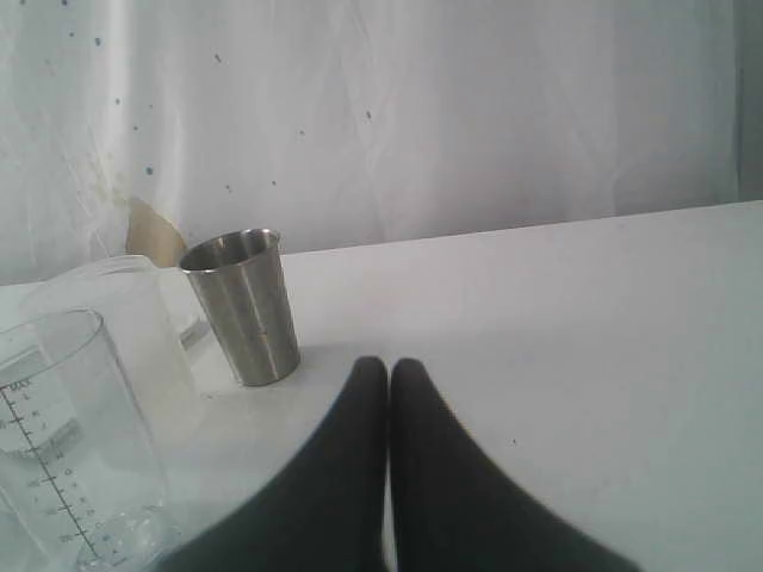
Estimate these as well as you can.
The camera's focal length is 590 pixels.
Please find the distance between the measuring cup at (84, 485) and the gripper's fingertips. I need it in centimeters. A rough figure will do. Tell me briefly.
Straight-line range from the fingertips to the measuring cup at (84, 485): 27 cm.
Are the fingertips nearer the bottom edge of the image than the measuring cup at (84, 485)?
No.
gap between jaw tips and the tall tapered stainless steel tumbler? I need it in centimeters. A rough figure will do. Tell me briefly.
The distance separating the tall tapered stainless steel tumbler from the fingertips is 36 cm.
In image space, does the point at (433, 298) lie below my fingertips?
No.
